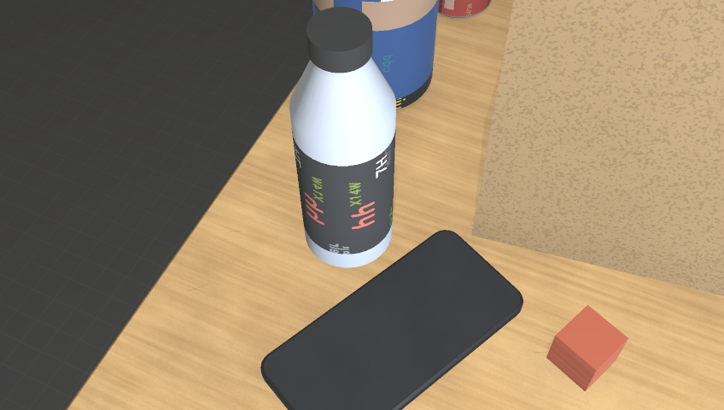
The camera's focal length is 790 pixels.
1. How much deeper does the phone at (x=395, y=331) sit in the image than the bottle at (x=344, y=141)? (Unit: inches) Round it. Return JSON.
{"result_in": 2}
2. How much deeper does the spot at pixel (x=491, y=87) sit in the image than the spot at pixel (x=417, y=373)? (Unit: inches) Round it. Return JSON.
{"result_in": 5}
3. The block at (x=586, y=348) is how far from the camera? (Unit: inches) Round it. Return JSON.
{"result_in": 16}
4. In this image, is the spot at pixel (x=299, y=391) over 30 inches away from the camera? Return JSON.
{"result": false}
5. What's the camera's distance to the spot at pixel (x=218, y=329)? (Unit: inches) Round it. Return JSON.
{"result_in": 18}
